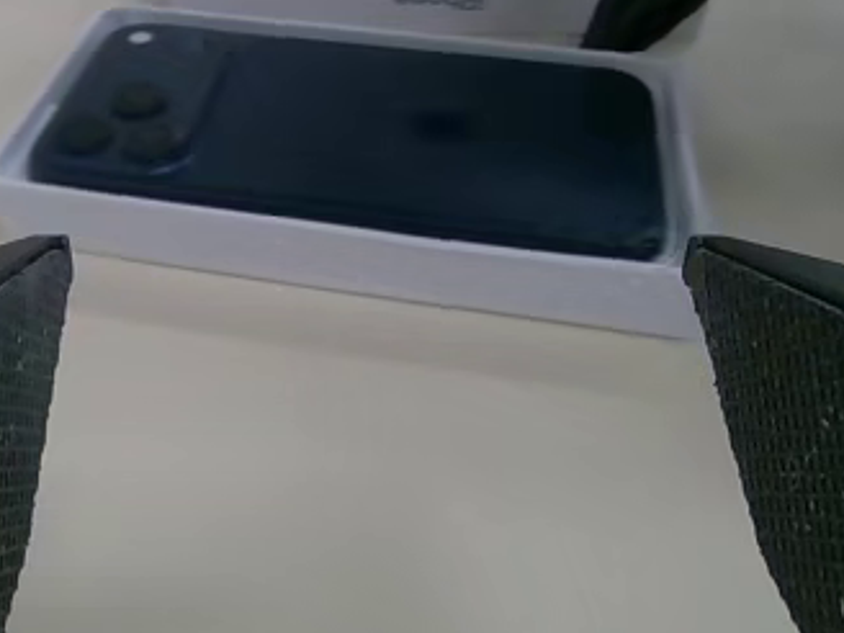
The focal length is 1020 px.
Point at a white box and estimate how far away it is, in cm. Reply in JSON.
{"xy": [636, 297], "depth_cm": 22.5}
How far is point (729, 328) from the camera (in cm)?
9.2
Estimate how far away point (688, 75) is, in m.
0.31
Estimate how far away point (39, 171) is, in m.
0.25
